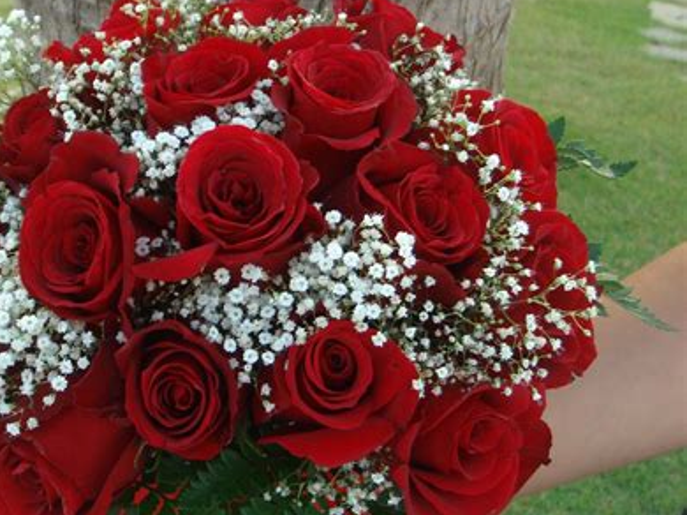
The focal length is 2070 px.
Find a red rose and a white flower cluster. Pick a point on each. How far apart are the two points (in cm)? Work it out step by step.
Red rose: at (59, 462), depth ≈ 81.7 cm
White flower cluster: at (298, 293), depth ≈ 82.1 cm
Offset across the image ≈ 11.6 cm
Depth offset = 82.1 - 81.7 = 0.4 cm
Total distance = sqrt(offset across the image^2 + depth offset^2) = sqrt(11.6^2 + 0.4^2) = 11.6 cm
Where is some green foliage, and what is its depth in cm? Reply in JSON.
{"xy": [583, 154], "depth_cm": 95.7}
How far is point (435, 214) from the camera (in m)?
0.831
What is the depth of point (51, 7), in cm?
108.1
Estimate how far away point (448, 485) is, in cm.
81.6
